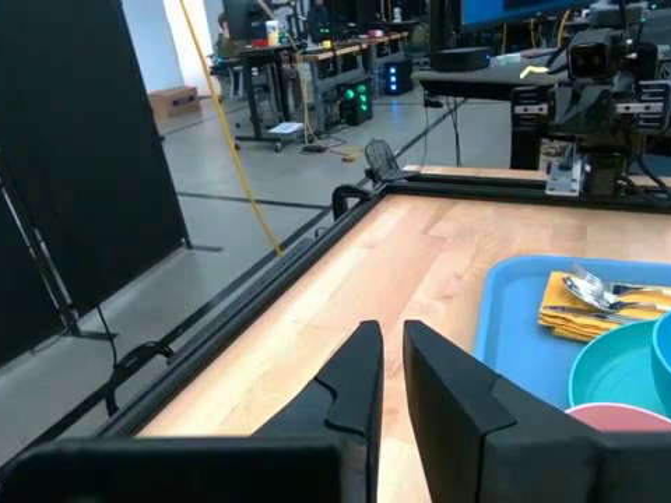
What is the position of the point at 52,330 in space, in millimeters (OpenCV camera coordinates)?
(-1278, 357, 2051)

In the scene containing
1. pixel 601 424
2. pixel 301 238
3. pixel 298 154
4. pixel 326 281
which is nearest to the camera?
pixel 601 424

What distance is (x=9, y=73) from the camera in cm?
183.1

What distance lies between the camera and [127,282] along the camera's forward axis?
2417 millimetres

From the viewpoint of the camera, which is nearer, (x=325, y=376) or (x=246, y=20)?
(x=325, y=376)

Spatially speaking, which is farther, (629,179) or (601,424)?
(629,179)

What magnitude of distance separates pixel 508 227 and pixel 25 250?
2006 millimetres

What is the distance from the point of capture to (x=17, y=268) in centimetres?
190.3

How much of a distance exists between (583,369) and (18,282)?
2.176 metres

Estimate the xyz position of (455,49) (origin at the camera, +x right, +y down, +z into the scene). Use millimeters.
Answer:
(338, -570, 1272)

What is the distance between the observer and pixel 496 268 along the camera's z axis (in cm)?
54.0

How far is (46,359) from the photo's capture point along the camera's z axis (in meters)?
1.932

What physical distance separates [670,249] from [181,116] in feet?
18.438

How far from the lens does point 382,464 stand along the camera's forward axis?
0.346 metres

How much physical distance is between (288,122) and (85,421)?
13.395 feet

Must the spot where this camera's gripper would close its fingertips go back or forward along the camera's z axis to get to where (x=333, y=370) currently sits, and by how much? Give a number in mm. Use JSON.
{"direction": "back", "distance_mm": 31}

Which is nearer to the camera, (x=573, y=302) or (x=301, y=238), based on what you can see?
(x=573, y=302)

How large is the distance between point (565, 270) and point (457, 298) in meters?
0.138

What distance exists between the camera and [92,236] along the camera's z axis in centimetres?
222.2

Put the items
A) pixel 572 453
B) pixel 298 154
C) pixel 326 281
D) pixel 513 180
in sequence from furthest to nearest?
1. pixel 298 154
2. pixel 513 180
3. pixel 326 281
4. pixel 572 453

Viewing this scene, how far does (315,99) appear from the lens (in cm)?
503.3

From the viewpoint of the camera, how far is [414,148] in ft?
13.461

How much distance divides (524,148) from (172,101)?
5.008 metres

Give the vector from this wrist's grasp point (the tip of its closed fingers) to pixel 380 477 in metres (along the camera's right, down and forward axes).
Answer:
(0.022, 0.150, 0.228)

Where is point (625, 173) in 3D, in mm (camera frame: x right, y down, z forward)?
(461, -123, 706)

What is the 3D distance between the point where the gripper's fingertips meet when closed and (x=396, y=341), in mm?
376

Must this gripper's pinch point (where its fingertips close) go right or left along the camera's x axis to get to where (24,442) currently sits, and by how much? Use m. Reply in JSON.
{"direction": "left", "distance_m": 1.064}
